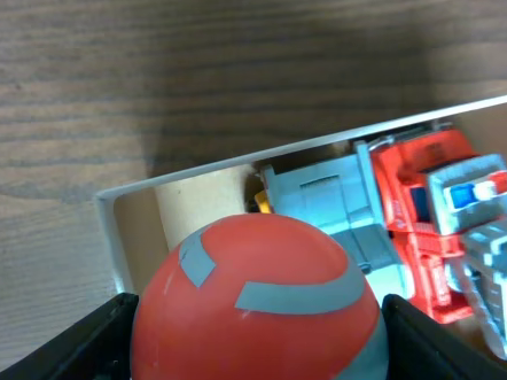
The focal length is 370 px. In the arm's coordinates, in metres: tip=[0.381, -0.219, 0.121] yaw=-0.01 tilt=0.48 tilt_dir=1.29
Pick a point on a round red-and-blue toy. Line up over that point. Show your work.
Round red-and-blue toy: pixel (259, 317)
Spot straight below the gripper: (252, 313)
Error right in the image ≈ -0.001 m
Error up in the image ≈ 0.007 m
Image right, in the arm's axes = (cos(yaw), sin(yaw)) = (cos(-0.01), sin(-0.01)) = (1.000, -0.010)
Image up, in the arm's axes = (-sin(yaw), cos(yaw)) = (0.010, 1.000)
Move = error right × image right + error up × image up = -0.001 × (1.000, -0.010) + 0.007 × (0.010, 1.000) = (-0.001, 0.007) m
Goal = tip + move = (0.381, -0.219) + (-0.001, 0.007) = (0.380, -0.212) m
Length of the move = √((-0.001)² + 0.007²) = 0.007 m
Lined up already (within 0.02 m)? 0.007 < 0.02, so yes
